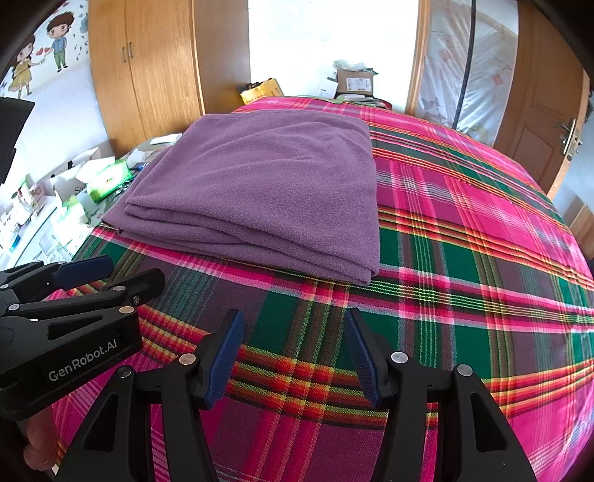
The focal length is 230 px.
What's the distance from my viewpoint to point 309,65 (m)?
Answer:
Maybe 0.938 m.
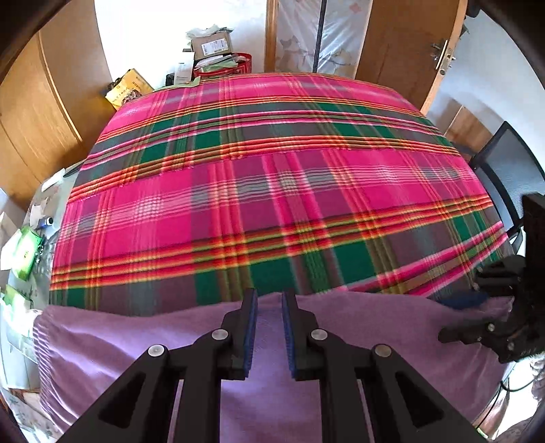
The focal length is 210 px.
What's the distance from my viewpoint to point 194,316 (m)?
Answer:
Maybe 0.138 m.
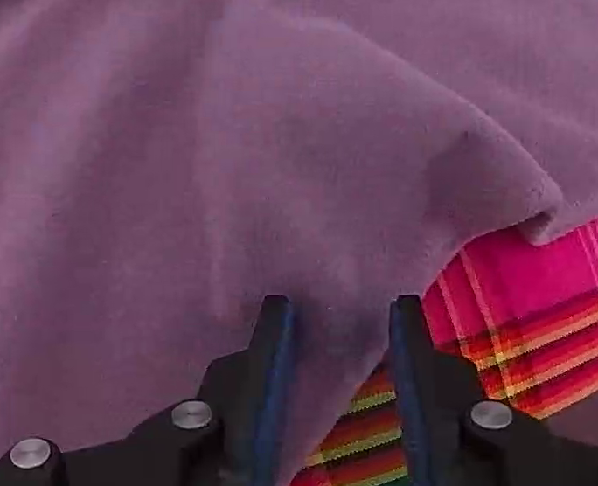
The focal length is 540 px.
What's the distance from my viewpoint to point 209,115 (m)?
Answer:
Maybe 0.138 m.
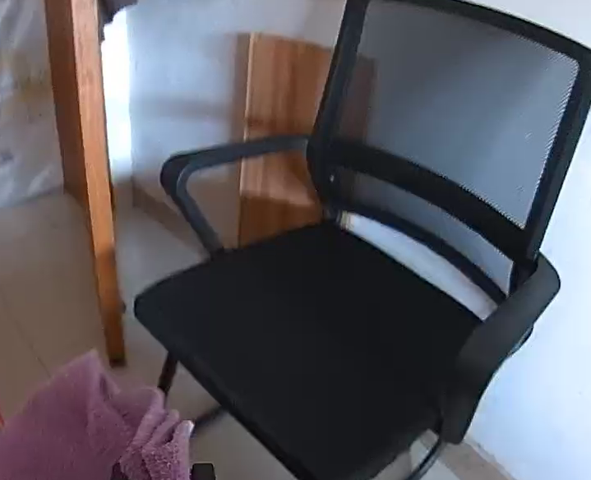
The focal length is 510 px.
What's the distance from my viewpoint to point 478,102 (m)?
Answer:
Maybe 0.730 m.
